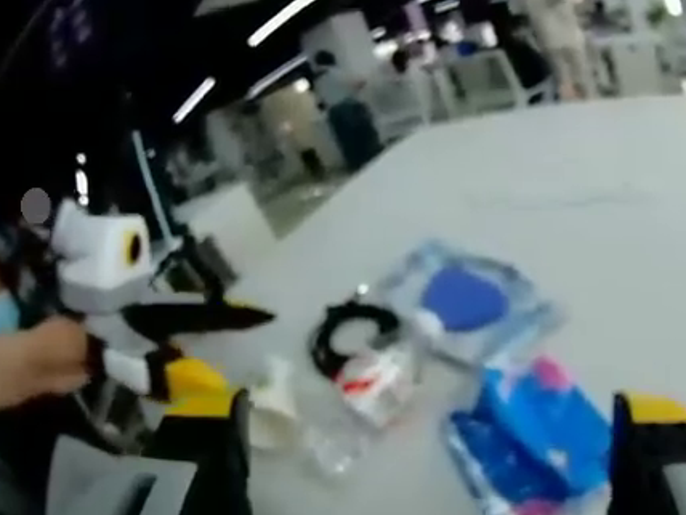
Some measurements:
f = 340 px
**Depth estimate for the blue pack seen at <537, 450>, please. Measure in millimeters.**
approx. 164 mm

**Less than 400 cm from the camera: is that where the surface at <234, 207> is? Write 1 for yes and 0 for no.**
1

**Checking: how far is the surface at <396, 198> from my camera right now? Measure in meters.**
approx. 0.693 m

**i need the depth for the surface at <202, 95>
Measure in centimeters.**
approx. 481.9 cm

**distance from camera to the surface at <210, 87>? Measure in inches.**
approx. 190.0 in

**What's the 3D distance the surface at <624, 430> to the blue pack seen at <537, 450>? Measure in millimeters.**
approx. 140 mm

